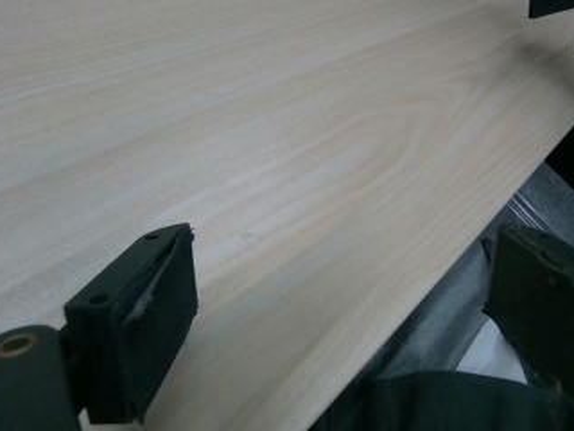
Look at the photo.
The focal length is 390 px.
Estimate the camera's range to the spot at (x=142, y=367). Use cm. Roughly 7.1 centimetres.
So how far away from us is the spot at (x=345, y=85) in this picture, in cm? Roughly 19.2 centimetres.
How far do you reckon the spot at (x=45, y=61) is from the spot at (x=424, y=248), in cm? Roughly 16.0 centimetres.
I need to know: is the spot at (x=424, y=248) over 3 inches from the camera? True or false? True.
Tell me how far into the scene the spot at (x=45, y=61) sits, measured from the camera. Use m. Roughly 0.144 metres.
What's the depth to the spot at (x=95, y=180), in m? Roughly 0.129 metres.
